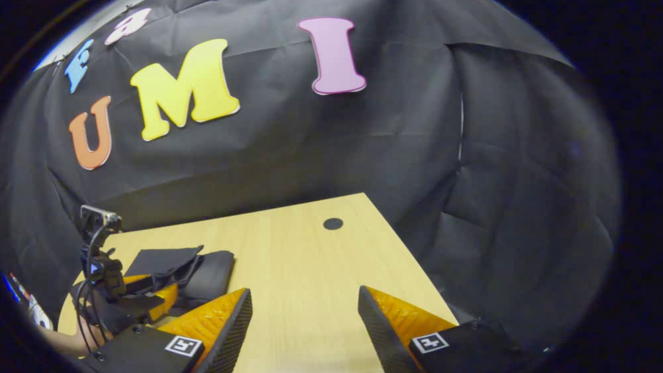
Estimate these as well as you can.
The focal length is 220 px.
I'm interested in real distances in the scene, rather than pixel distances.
direct distance the point at column 171, row 233–the point at column 156, row 223	4.6 inches
the point at column 150, row 127 range from camera	18.8 inches
range the point at column 357, row 48 to the point at column 150, row 127	28.3 inches
